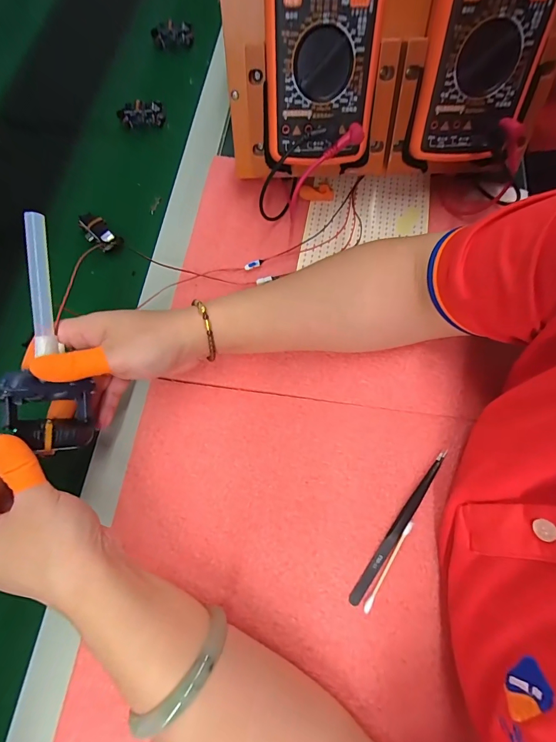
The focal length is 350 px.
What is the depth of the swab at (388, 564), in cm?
26.5
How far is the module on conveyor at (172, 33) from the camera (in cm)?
48.5
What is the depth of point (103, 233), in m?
0.367
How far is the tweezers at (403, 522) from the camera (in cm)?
27.2
